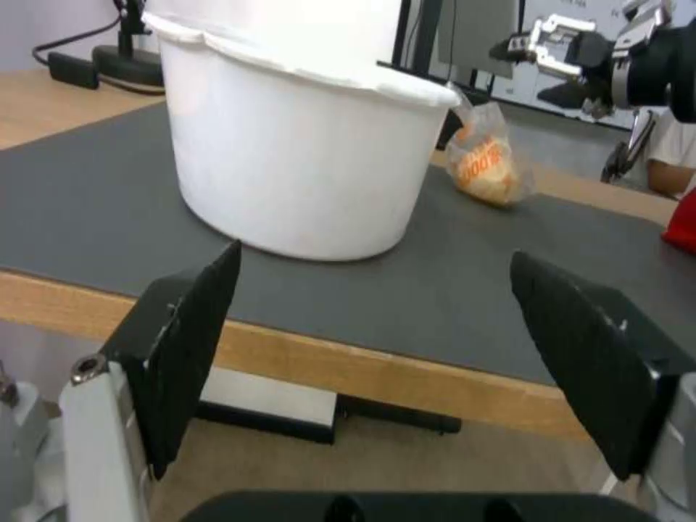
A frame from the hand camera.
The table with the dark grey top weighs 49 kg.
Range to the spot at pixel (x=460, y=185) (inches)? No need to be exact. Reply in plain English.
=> 18 inches.
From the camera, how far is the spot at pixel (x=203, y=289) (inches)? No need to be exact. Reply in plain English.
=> Approximately 4 inches.
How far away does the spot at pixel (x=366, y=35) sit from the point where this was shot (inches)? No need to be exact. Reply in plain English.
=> About 29 inches.
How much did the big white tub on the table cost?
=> I can't tell the price of the white tub from the photo.
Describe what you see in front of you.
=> A large white tub sits on a table with a dark grey surface, with a clear plastic bag with orange print behind it, my two black gripper fingers in the foreground, and another robotic gripper at the upper right.
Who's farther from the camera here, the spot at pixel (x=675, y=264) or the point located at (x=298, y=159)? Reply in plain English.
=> The spot at pixel (x=675, y=264) is further.
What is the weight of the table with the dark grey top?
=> It weighs 49 kg.
